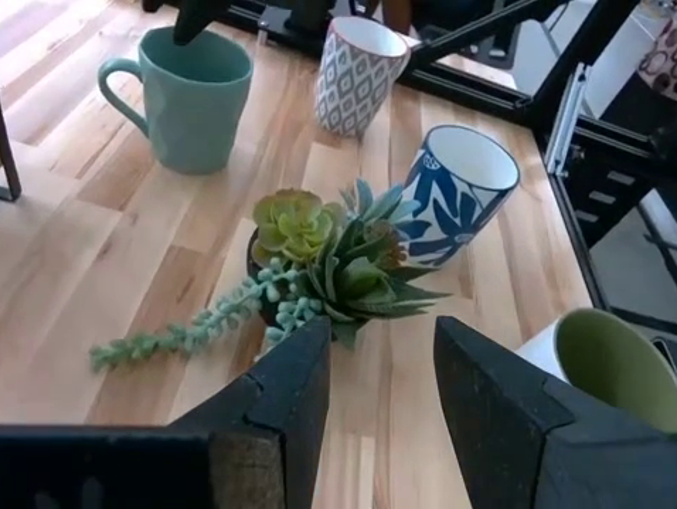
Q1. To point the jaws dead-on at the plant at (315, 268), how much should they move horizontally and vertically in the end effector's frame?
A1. Shift 0.03 m left and 0.04 m down.

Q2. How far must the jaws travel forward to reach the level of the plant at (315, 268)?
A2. 0.16 m ahead.

